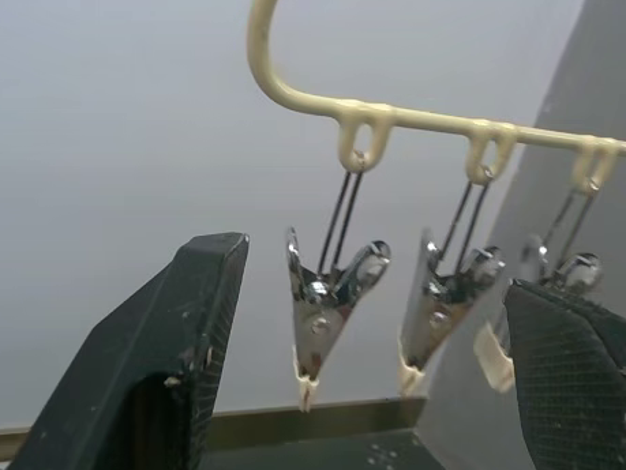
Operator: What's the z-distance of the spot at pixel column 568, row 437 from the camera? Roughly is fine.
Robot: 8 cm
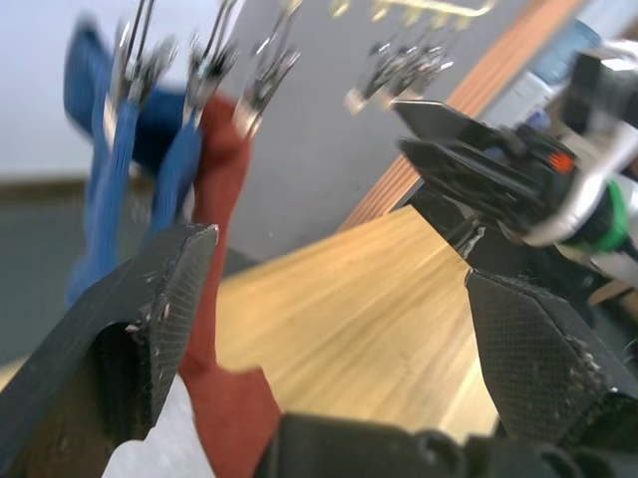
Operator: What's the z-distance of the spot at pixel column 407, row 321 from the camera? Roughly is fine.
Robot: 49 cm
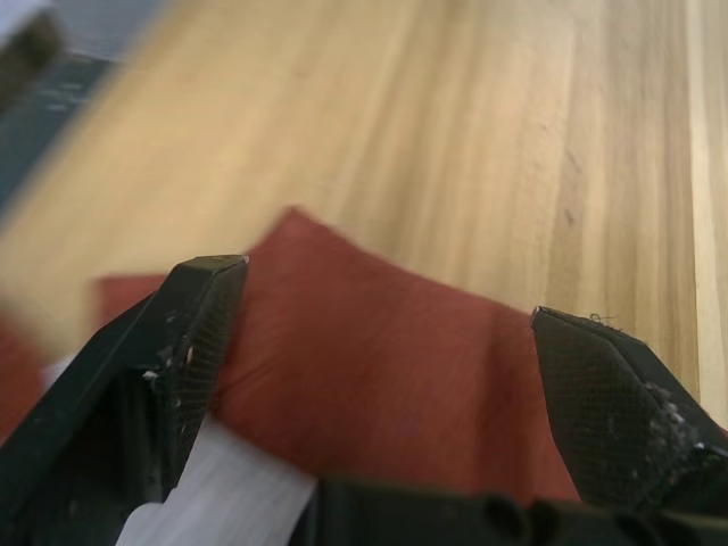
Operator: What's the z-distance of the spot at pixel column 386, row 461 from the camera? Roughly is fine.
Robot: 10 cm
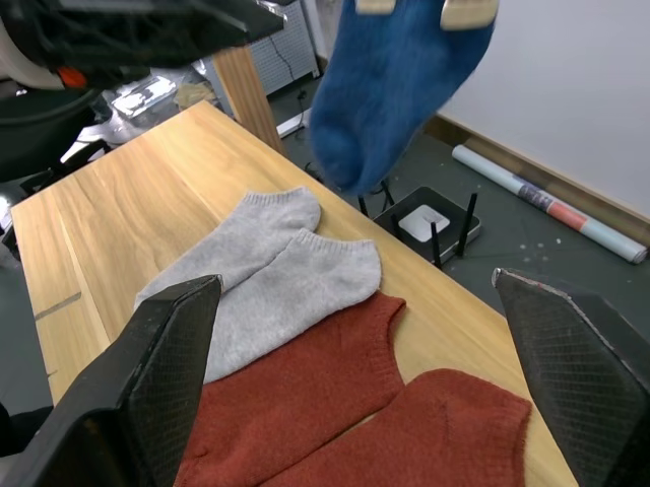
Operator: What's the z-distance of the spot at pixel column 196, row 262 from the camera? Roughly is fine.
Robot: 37 cm
